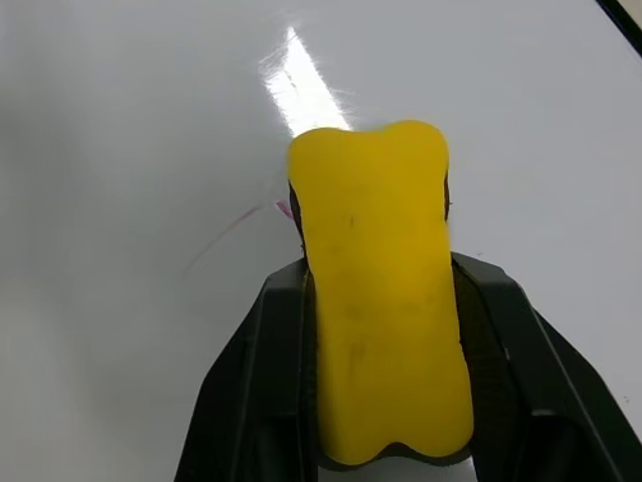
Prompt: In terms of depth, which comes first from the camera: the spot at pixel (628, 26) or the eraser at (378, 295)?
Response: The eraser at (378, 295)

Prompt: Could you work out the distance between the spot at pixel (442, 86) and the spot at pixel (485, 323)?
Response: About 0.081 m

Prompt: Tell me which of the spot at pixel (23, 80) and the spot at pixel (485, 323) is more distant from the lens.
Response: The spot at pixel (23, 80)

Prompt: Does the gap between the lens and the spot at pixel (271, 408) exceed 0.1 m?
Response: No

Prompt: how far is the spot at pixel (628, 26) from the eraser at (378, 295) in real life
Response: About 0.116 m

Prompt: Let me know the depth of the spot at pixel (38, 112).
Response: About 0.135 m

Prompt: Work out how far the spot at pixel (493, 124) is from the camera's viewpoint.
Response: About 0.130 m

